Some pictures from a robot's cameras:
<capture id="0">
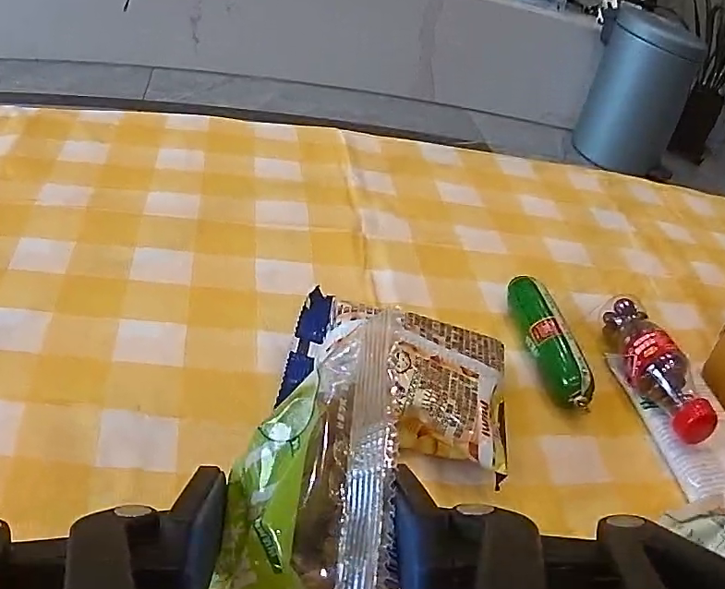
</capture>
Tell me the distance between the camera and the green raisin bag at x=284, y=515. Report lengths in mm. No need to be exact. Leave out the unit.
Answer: 122
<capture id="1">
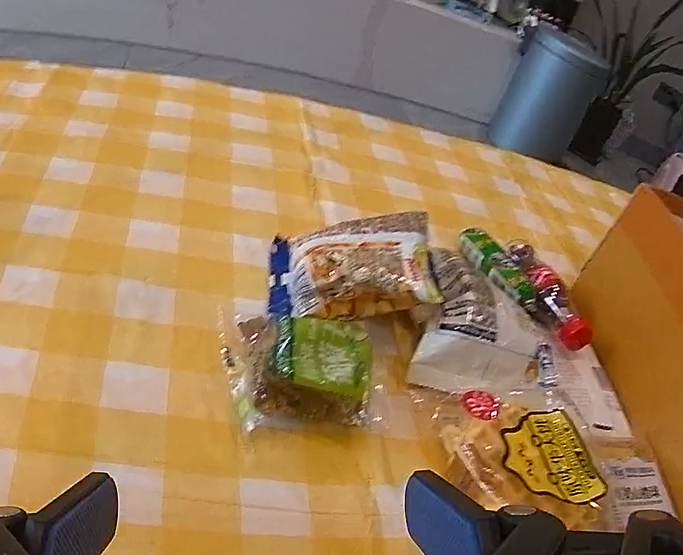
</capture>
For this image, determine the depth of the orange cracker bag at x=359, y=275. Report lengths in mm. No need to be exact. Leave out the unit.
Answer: 301
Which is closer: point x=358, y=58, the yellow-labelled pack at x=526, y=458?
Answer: yellow-labelled pack at x=526, y=458
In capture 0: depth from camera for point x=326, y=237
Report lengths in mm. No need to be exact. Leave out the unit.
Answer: 367
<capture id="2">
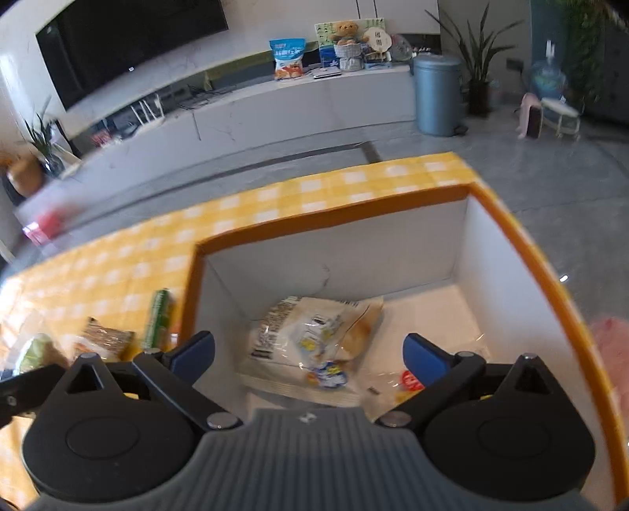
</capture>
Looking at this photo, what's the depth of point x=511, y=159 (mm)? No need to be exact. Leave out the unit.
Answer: 1003
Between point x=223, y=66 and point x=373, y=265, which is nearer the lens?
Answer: point x=373, y=265
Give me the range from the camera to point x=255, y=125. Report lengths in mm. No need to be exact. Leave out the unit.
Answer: 1343
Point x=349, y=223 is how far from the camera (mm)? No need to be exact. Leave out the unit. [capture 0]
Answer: 382
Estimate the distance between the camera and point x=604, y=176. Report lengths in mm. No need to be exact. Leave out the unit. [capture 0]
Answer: 529
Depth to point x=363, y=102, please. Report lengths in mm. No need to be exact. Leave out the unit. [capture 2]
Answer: 1276
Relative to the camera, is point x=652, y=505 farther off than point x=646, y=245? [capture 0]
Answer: No.
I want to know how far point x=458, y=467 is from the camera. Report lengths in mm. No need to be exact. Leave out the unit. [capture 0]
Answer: 262
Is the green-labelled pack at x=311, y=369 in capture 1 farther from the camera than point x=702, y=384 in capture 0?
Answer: No.
